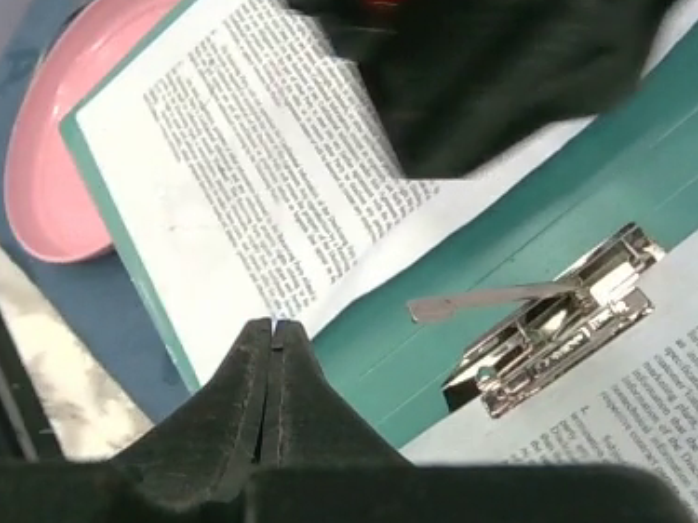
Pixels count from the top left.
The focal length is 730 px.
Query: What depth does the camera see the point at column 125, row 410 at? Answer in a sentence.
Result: The distance between the lens and the point at column 125, row 410 is 393 millimetres.
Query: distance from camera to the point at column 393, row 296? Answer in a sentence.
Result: The scene depth at the point at column 393, row 296 is 318 millimetres.
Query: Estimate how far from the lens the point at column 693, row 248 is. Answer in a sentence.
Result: Measured from the camera, the point at column 693, row 248 is 258 millimetres away.
